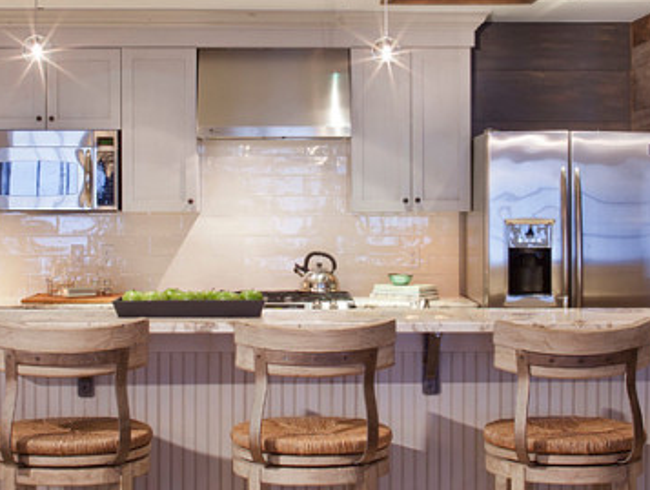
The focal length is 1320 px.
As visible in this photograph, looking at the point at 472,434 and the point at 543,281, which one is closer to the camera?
the point at 472,434

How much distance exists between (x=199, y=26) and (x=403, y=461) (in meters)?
3.33

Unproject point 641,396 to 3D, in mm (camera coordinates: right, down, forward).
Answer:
(1000, 477, 4123)

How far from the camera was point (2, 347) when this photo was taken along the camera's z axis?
3.52 metres

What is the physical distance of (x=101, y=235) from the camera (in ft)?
23.4

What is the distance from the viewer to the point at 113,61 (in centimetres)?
680

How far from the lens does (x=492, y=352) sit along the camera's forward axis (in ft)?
13.5

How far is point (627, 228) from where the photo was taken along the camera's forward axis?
6.18m

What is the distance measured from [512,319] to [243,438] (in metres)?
0.94

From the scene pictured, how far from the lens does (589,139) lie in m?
6.16

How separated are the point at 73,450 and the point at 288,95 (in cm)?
355

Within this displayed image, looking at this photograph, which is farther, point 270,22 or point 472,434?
point 270,22

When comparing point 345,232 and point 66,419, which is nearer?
point 66,419

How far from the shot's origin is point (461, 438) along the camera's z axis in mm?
4092

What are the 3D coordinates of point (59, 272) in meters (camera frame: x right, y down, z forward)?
(-1.43, 0.15, 7.13)

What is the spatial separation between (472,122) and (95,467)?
3861 mm

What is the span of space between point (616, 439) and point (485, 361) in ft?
2.14

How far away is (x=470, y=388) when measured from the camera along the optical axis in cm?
409

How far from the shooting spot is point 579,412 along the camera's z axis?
13.4 ft

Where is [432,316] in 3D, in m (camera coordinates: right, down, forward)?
(0.33, 0.22, 3.99)

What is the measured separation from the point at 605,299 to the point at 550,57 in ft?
4.85
